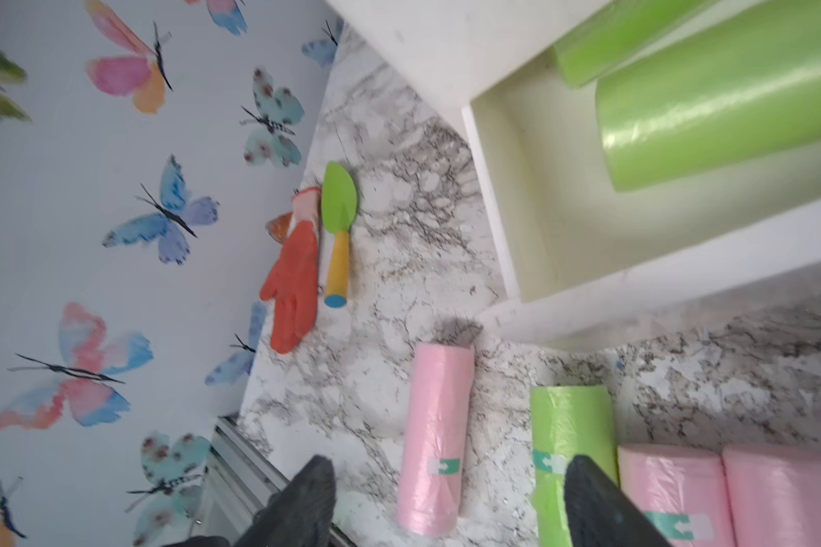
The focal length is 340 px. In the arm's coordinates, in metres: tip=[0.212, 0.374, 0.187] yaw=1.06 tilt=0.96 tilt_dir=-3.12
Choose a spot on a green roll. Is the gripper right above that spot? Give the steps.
Green roll: at (573, 430)
Going straight down, the gripper lands at: (582, 440)
Error right in the picture ≈ -0.005 m
Error up in the picture ≈ 0.005 m
Picture right, in the arm's axes = (cos(yaw), sin(yaw)) = (cos(1.06), sin(1.06)) = (0.489, 0.872)
Picture up, in the arm's axes = (-sin(yaw), cos(yaw)) = (-0.872, 0.489)
Move = error right * picture right + error up * picture up = -0.005 * (0.489, 0.872) + 0.005 * (-0.872, 0.489) = (-0.007, -0.002) m
Target = tip + move = (0.212, 0.374) + (-0.007, -0.002) = (0.205, 0.372) m
Length of the move = sqrt((-0.007)^2 + (-0.002)^2) = 0.007 m
Lined up (within 0.02 m)? 0.007 < 0.02, so yes
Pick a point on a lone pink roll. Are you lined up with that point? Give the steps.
Lone pink roll: at (433, 440)
Going straight down, the gripper lands at: (582, 440)
Error right in the picture ≈ -0.110 m
Error up in the picture ≈ -0.007 m
Picture right, in the arm's axes = (cos(yaw), sin(yaw)) = (cos(1.06), sin(1.06)) = (0.489, 0.872)
Picture up, in the arm's axes = (-sin(yaw), cos(yaw)) = (-0.872, 0.489)
Move = error right * picture right + error up * picture up = -0.110 * (0.489, 0.872) + (-0.007) * (-0.872, 0.489) = (-0.048, -0.099) m
Target = tip + move = (0.212, 0.374) + (-0.048, -0.099) = (0.164, 0.275) m
Length of the move = sqrt((-0.048)^2 + (-0.099)^2) = 0.110 m
Lined up (within 0.02 m)? 0.110 >= 0.02, so no
